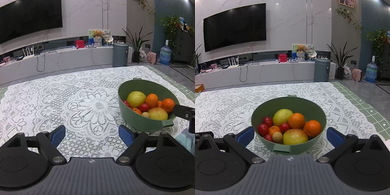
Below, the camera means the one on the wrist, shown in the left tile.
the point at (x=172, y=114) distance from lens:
27 cm.
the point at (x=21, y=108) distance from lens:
36 cm.
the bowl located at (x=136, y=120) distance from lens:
25 cm.
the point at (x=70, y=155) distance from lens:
24 cm.
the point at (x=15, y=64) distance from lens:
136 cm.
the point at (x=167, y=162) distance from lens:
5 cm.
